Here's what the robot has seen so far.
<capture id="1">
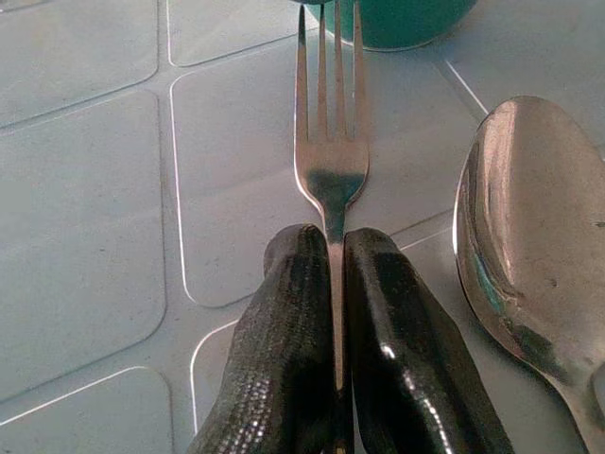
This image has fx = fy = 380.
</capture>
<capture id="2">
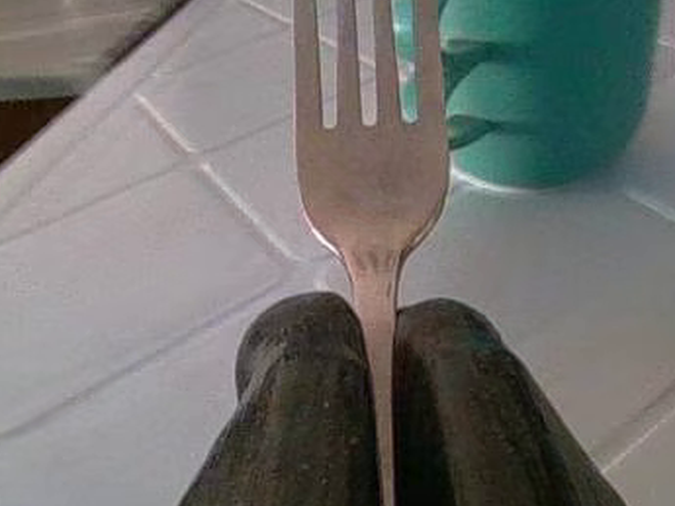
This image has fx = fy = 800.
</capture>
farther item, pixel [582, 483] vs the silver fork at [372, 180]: the silver fork at [372, 180]
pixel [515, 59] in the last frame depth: 0.231 meters
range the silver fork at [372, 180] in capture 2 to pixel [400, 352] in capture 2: 0.037 meters
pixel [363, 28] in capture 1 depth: 0.137 meters
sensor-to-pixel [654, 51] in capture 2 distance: 0.243 meters
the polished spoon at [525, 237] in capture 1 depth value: 0.095 meters
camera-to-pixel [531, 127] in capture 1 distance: 0.112 meters
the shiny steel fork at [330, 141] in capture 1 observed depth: 0.125 meters
